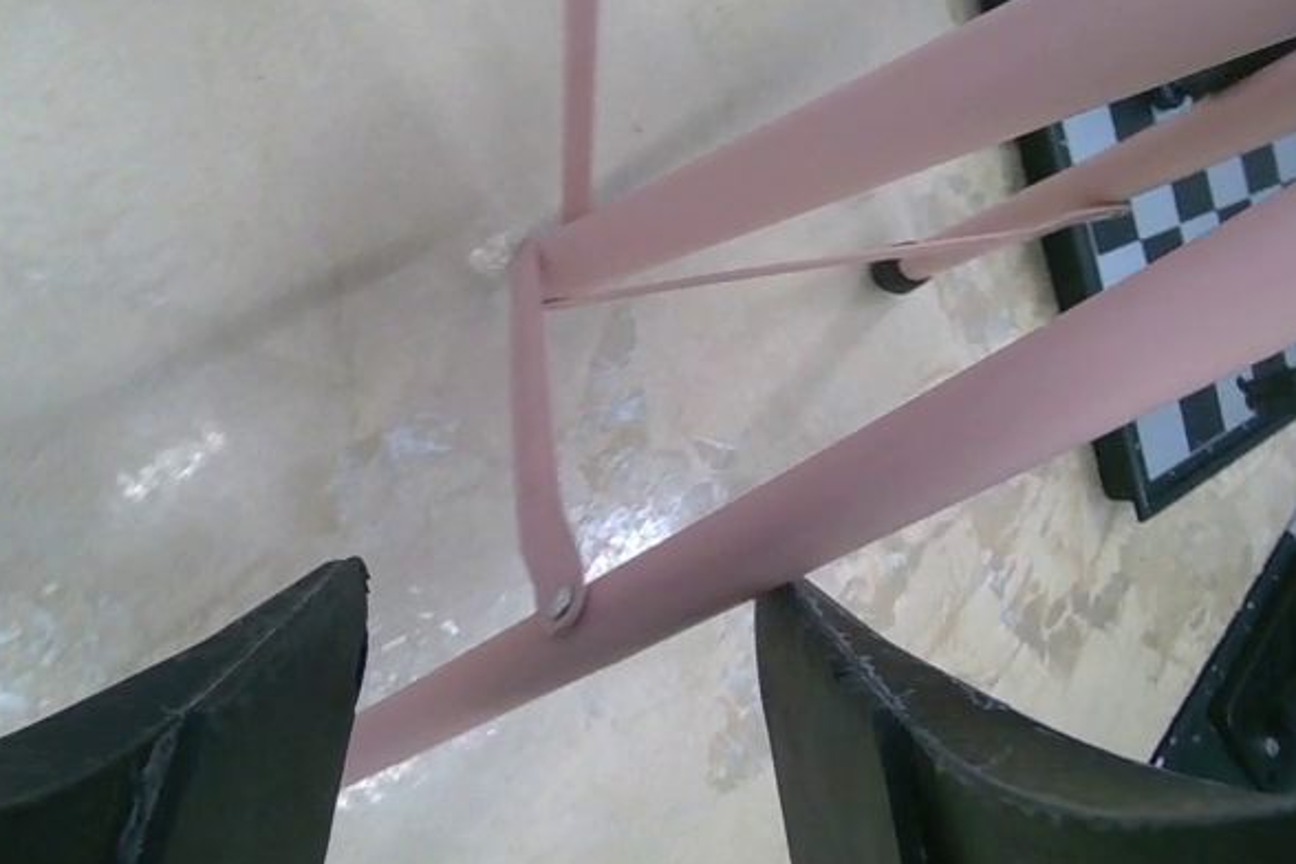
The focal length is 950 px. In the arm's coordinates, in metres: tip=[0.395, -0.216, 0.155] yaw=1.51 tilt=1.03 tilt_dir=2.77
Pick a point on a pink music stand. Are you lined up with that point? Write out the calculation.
Pink music stand: pixel (1026, 382)
Where the gripper would land if lowered vertically: (552, 577)
Error right in the picture ~ 0.026 m
Error up in the picture ~ 0.025 m
Picture right, in the arm's axes = (cos(yaw), sin(yaw)) = (cos(1.51), sin(1.51)) = (0.061, 0.998)
Picture up, in the arm's axes = (-sin(yaw), cos(yaw)) = (-0.998, 0.061)
Move = error right * picture right + error up * picture up = 0.026 * (0.061, 0.998) + 0.025 * (-0.998, 0.061) = (-0.023, 0.027) m
Target = tip + move = (0.395, -0.216) + (-0.023, 0.027) = (0.372, -0.189) m
Distance to move = sqrt((-0.023)**2 + 0.027**2) = 0.035 m
Lined up (within 0.02 m)? 0.035 >= 0.02, so no
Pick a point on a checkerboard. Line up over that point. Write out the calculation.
Checkerboard: pixel (1202, 448)
Where the gripper would land if lowered vertically: (552, 577)
Error right in the picture ~ 0.410 m
Error up in the picture ~ 0.048 m
Picture right, in the arm's axes = (cos(yaw), sin(yaw)) = (cos(1.51), sin(1.51)) = (0.061, 0.998)
Picture up, in the arm's axes = (-sin(yaw), cos(yaw)) = (-0.998, 0.061)
Move = error right * picture right + error up * picture up = 0.410 * (0.061, 0.998) + 0.048 * (-0.998, 0.061) = (-0.023, 0.412) m
Target = tip + move = (0.395, -0.216) + (-0.023, 0.412) = (0.372, 0.196) m
Distance to move = sqrt((-0.023)**2 + 0.412**2) = 0.413 m
Lined up before moving (within 0.02 m)? 0.413 >= 0.02, so no
